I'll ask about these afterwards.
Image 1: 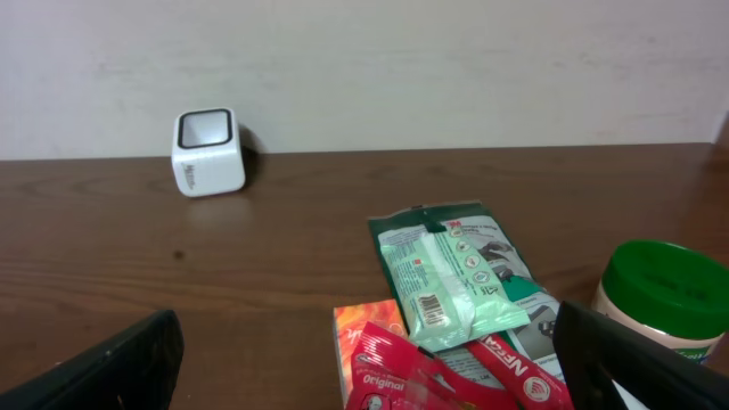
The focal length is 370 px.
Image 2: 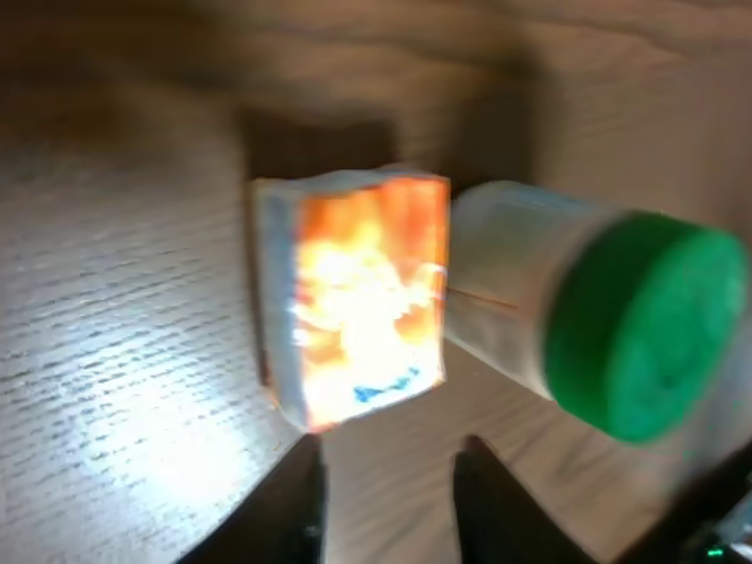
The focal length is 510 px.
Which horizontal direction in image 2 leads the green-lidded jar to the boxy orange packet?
left
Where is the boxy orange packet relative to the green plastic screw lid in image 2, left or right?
left
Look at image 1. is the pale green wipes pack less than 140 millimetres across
yep
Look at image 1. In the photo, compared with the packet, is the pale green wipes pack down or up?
up
